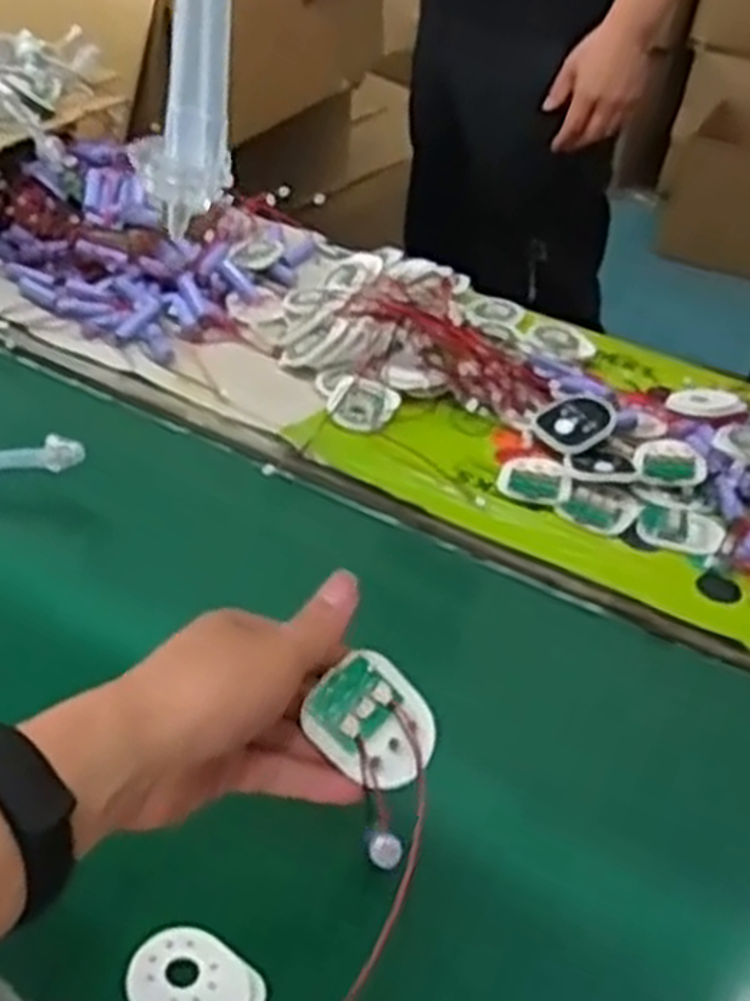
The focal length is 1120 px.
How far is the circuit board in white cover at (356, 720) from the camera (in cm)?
49.8
